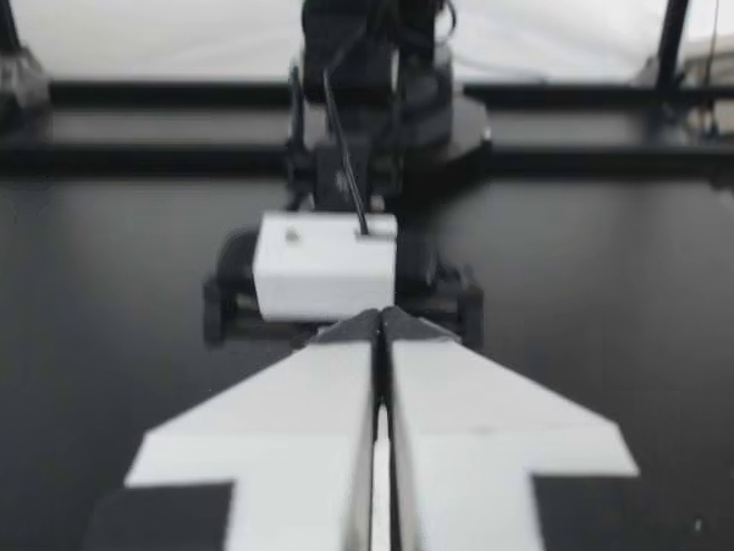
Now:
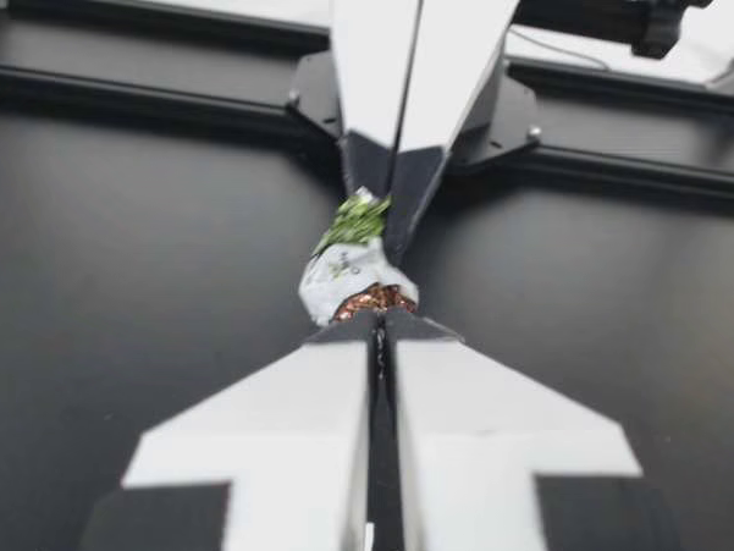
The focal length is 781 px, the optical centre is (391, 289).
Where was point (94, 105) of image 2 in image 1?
[131, 163]
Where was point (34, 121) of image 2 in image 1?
[86, 181]
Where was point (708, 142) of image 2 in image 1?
[640, 126]
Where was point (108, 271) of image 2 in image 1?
[165, 279]
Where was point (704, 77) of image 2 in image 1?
[626, 76]
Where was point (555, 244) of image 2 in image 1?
[511, 218]
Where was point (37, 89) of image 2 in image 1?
[83, 157]
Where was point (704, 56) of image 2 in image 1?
[623, 58]
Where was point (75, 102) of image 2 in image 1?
[115, 163]
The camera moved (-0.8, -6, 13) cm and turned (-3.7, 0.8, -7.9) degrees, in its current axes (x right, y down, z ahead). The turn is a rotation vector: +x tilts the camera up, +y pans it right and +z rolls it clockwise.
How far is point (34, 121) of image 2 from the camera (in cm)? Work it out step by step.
Same point in image 1: (86, 181)
Lens distortion: small
Corrected for the turn = (86, 181) rotated by (3.7, -0.8, 7.9) degrees = (91, 86)
Shift in x = 91 - 34 = 57 px
Pixels from centre = 91 - 391 = -300 px
Depth = (focal length · move right - pixels from centre · move ahead) / shift = (781 · (-0.8) - (-300) · 13) / 57 = (-624.8 - (-3900)) / 57 = 3275.2 / 57 = 57.5 cm
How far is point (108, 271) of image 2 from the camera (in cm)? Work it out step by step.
Same point in image 1: (165, 279)
Lens distortion: small
Corrected for the turn = (165, 279) rotated by (3.7, -0.8, 7.9) degrees = (159, 196)
Shift in y = 196 - 271 = -75 px
Pixels from centre = 196 - 289 = -93 px
Depth = (focal length · move down - pixels from centre · move ahead) / shift = (781 · (-6) - (-93) · 13) / (-75) = (-4686 - (-1209)) / (-75) = -3477 / (-75) = 46.4 cm
